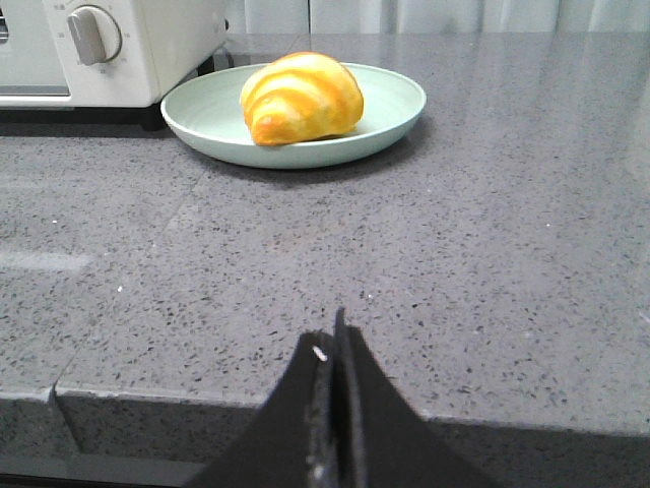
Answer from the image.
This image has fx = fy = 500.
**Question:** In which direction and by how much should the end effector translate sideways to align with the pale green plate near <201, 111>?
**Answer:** Left 10.1 centimetres

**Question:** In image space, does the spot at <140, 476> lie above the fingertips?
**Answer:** No

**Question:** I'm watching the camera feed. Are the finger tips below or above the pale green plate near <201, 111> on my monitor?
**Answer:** Below

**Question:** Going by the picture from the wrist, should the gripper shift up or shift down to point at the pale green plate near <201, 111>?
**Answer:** Up

